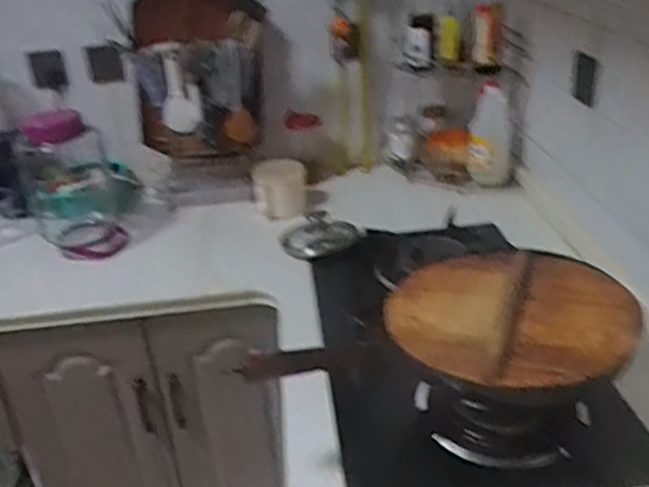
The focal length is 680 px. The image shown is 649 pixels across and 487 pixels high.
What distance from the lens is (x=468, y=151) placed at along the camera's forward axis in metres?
1.60

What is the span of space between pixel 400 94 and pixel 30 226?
3.074 feet

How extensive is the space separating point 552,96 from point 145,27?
909 millimetres

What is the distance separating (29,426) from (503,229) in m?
1.08

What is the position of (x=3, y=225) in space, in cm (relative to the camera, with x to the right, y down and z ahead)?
(-74.3, -4.1, 156.9)

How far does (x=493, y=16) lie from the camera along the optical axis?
149.2 cm

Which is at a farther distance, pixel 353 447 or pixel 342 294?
pixel 342 294

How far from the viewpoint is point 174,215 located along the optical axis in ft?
4.92

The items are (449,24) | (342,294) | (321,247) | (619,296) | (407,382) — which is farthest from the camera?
(449,24)

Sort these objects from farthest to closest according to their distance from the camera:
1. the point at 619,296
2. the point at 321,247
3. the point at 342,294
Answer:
1. the point at 321,247
2. the point at 342,294
3. the point at 619,296

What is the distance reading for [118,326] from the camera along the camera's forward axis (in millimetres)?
1289

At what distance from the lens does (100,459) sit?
1526 mm

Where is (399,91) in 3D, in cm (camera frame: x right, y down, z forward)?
(18.1, -36.4, 162.8)

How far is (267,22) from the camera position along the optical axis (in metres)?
1.50

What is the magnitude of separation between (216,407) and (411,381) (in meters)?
0.62

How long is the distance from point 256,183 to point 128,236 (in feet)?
0.97

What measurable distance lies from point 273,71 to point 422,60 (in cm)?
34.7

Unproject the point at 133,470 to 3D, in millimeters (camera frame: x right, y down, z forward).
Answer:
(-432, 514, 1541)

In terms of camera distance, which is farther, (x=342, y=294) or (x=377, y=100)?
(x=377, y=100)

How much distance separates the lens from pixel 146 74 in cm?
150.1

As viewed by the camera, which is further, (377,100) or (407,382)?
(377,100)

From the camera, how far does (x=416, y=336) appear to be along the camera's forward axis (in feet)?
2.68

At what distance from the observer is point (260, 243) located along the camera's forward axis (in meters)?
1.66
